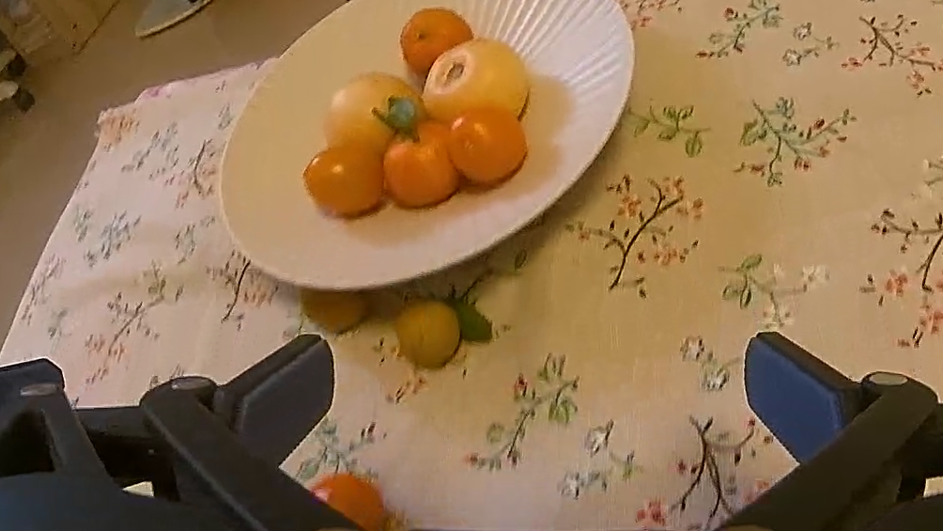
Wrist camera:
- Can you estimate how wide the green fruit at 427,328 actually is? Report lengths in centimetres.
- Something like 2.5 cm.
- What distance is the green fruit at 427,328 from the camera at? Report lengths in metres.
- About 0.265 m from the camera.
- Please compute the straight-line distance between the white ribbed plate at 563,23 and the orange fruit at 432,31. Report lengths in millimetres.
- Roughly 65 mm in a straight line.
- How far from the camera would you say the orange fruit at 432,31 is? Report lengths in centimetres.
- Somewhere near 34.2 cm.
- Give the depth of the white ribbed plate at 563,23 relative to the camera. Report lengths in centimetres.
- About 33.6 cm from the camera.
